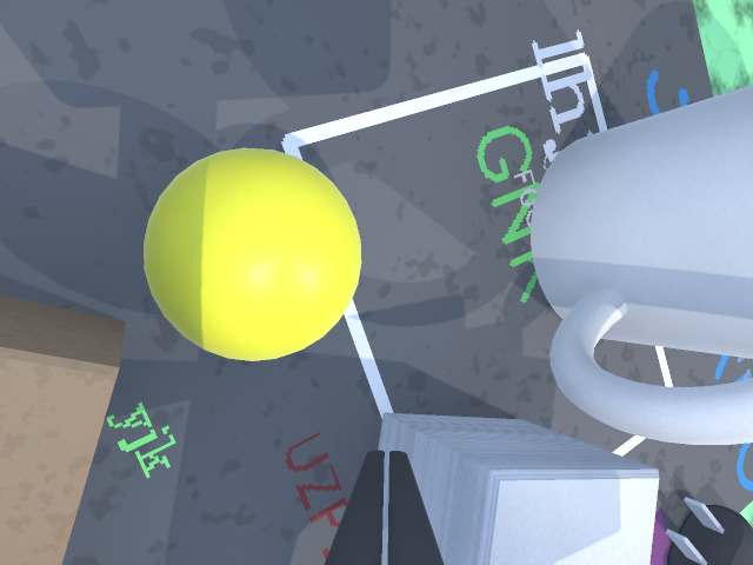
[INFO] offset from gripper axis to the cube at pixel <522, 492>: right by 2.5cm, down by 0.1cm
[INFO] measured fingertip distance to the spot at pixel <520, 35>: 12.5cm
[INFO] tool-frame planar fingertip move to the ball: left by 2.1cm, up by 4.4cm
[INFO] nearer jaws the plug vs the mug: the mug
